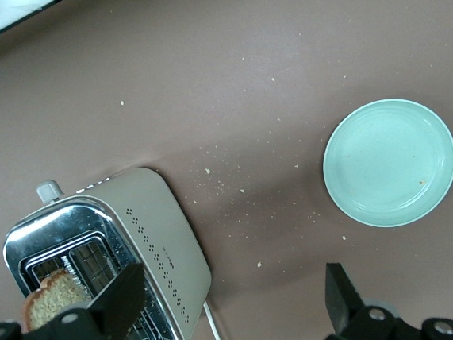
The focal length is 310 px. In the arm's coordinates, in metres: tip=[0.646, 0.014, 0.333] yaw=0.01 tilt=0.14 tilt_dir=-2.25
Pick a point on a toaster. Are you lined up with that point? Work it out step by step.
Toaster: pixel (109, 253)
Spot straight below the gripper: (267, 151)
Gap right in the image ≈ -0.169 m
Gap up in the image ≈ -0.079 m
Image right, in the arm's axes = (cos(yaw), sin(yaw)) = (cos(0.01), sin(0.01)) = (1.000, 0.010)
Image up, in the arm's axes = (-sin(yaw), cos(yaw)) = (-0.010, 1.000)
Move = gap right × image right + gap up × image up = -0.169 × (1.000, 0.010) + (-0.079) × (-0.010, 1.000) = (-0.168, -0.081) m
New position = tip + move = (0.646, 0.014) + (-0.168, -0.081) = (0.478, -0.067) m
Distance to move = √((-0.168)² + (-0.081)²) = 0.187 m
Lined up (within 0.02 m)? 0.187 ≥ 0.02, so no
